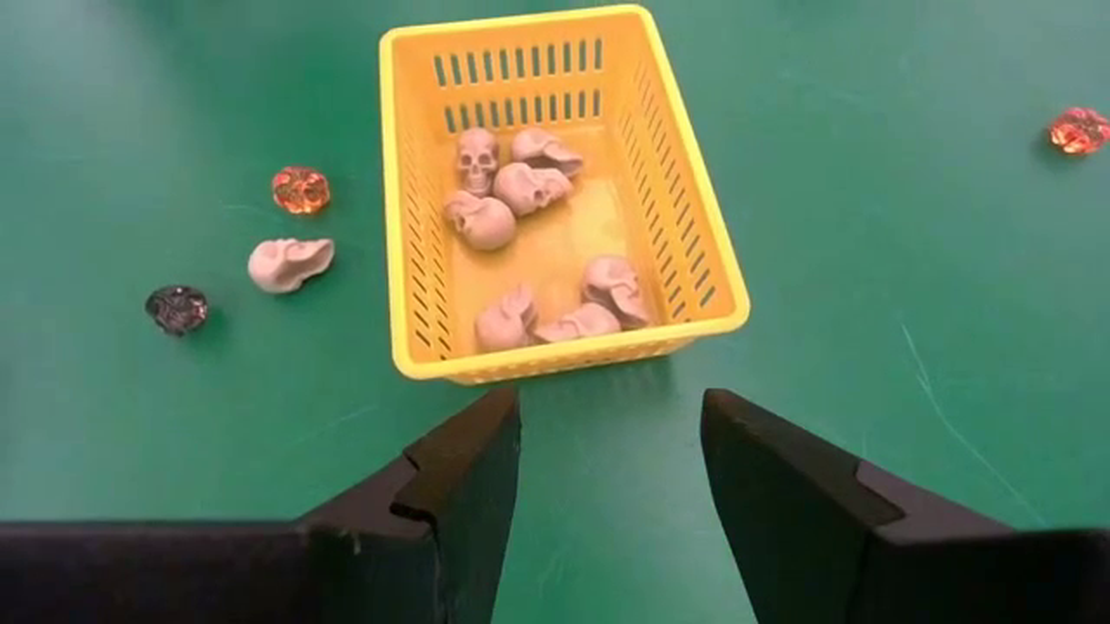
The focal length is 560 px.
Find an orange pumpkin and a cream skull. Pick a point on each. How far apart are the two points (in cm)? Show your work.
Orange pumpkin: pixel (299, 188), depth ~ 25.1 cm
Cream skull: pixel (288, 262), depth ~ 23.1 cm
Offset in the image plane ~ 3.6 cm
Depth offset = 25.1 - 23.1 = 2.0 cm
Straight-line distance = sqrt(offset in the image plane**2 + depth offset**2) = sqrt(3.6**2 + 2.0**2) = 4.1 cm
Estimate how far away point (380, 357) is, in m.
0.243
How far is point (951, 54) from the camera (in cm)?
31.1
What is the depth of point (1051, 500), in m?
0.218
